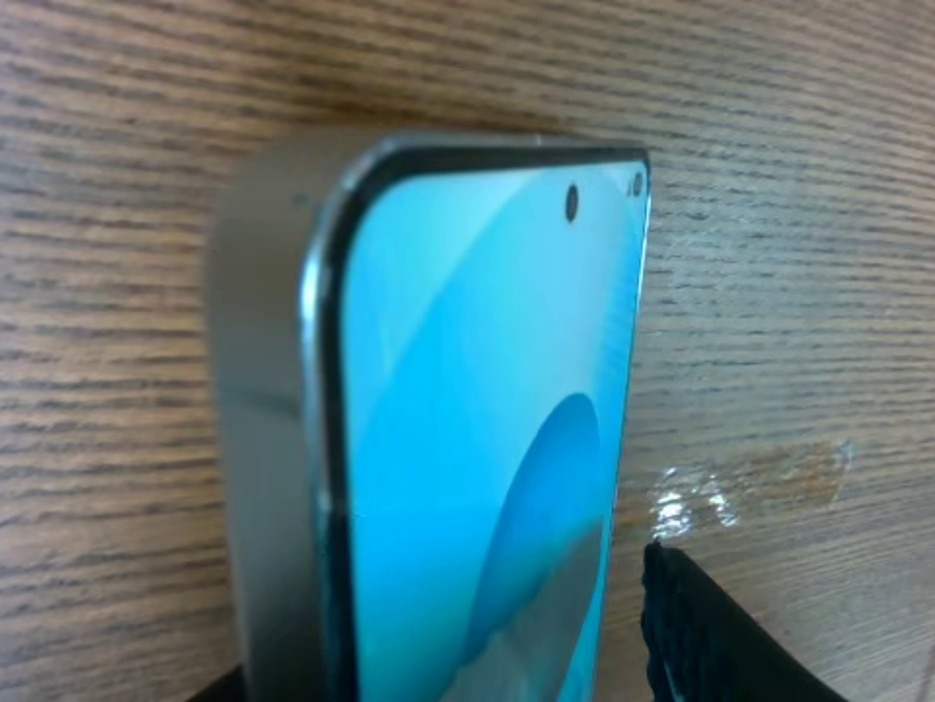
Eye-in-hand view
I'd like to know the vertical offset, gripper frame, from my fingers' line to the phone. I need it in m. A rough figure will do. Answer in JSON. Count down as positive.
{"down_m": -0.06}
